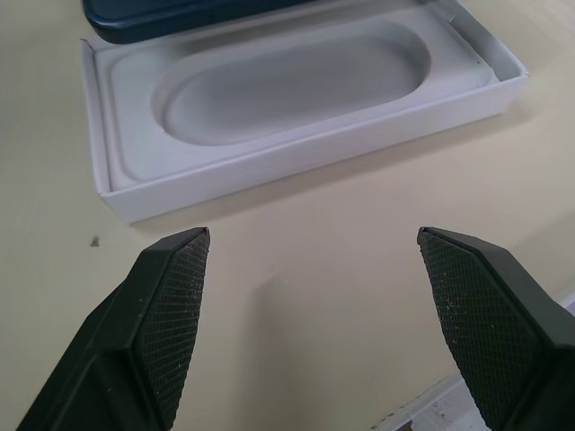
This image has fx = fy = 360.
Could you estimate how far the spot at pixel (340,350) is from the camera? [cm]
11.2 centimeters.
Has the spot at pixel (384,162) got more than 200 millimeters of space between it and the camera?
No.
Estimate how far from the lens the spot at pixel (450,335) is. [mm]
83 millimeters.
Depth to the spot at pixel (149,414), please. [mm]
64 millimeters.
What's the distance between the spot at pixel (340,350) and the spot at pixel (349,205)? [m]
0.057 meters.
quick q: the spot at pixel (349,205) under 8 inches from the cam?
Yes.
